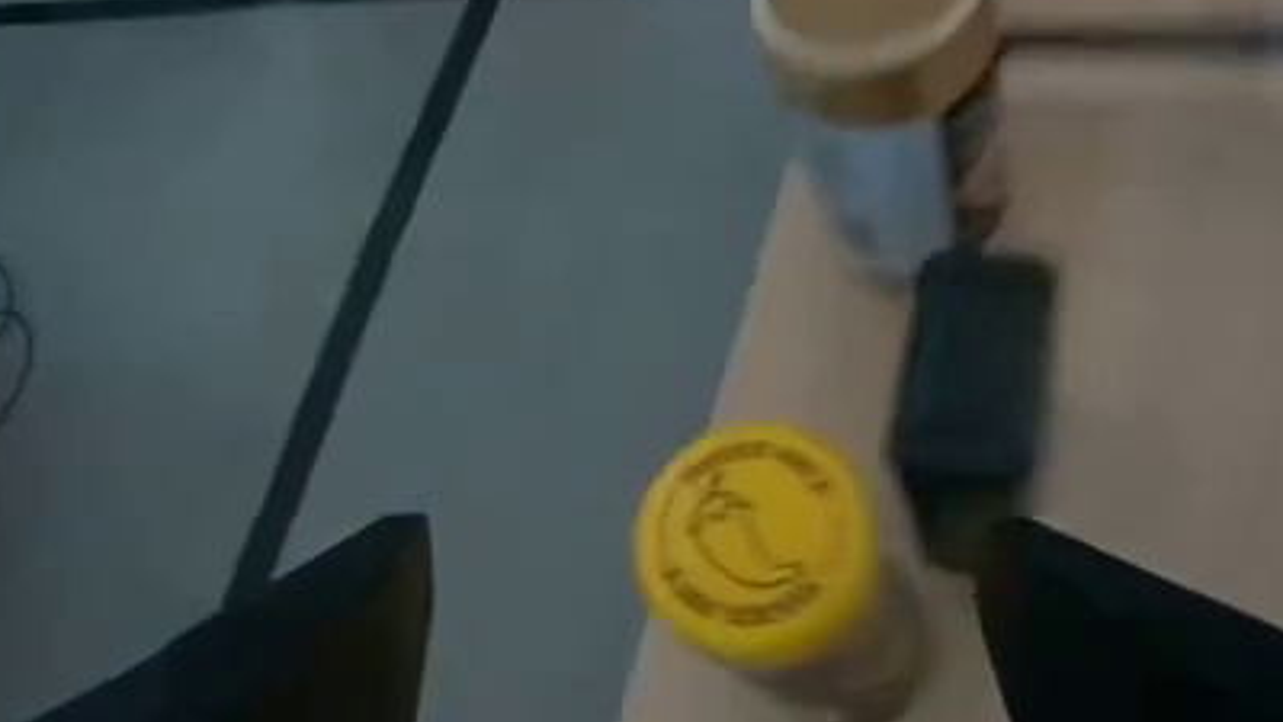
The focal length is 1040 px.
If a gradient fades the image to black at its bottom edge, which of the yellow-lidded jar located at x=781, y=569 or the tan jar located at x=880, y=30 would be dimmed more?
Answer: the yellow-lidded jar
Scanning this photo from bottom to top, which of the yellow-lidded jar located at x=781, y=569 or the tan jar located at x=880, y=30 do you reach last?
Answer: the tan jar
